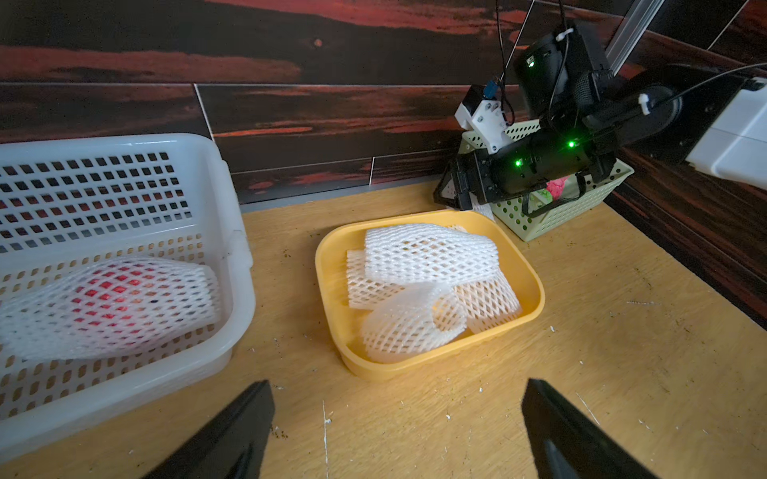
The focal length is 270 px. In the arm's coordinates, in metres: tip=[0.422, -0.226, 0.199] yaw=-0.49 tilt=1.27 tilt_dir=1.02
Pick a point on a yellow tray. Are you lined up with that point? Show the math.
Yellow tray: pixel (535, 289)
Spot straight below the gripper: (351, 474)
Gap right in the image ≈ 0.189 m
Gap up in the image ≈ 0.152 m
Image right, in the arm's axes = (cos(yaw), sin(yaw)) = (cos(-0.49), sin(-0.49)) = (0.882, -0.471)
Image up, in the arm's axes = (-sin(yaw), cos(yaw)) = (0.471, 0.882)
Move = gap right * image right + gap up * image up = 0.189 * (0.882, -0.471) + 0.152 * (0.471, 0.882) = (0.238, 0.045) m
New position = tip + move = (0.422, -0.226) + (0.238, 0.045) = (0.660, -0.181) m
Length of the move = sqrt(0.238^2 + 0.045^2) = 0.242 m
Lined up (within 0.02 m)? 0.242 >= 0.02, so no
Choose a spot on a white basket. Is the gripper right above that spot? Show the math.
White basket: pixel (232, 232)
Spot straight below the gripper: (351, 474)
Gap right in the image ≈ -0.124 m
Gap up in the image ≈ 0.137 m
Image right, in the arm's axes = (cos(yaw), sin(yaw)) = (cos(-0.49), sin(-0.49)) = (0.882, -0.471)
Image up, in the arm's axes = (-sin(yaw), cos(yaw)) = (0.471, 0.882)
Move = gap right * image right + gap up * image up = -0.124 * (0.882, -0.471) + 0.137 * (0.471, 0.882) = (-0.045, 0.179) m
New position = tip + move = (0.422, -0.226) + (-0.045, 0.179) = (0.377, -0.047) m
Length of the move = sqrt((-0.045)^2 + 0.179^2) = 0.185 m
Lined up (within 0.02 m)? 0.185 >= 0.02, so no
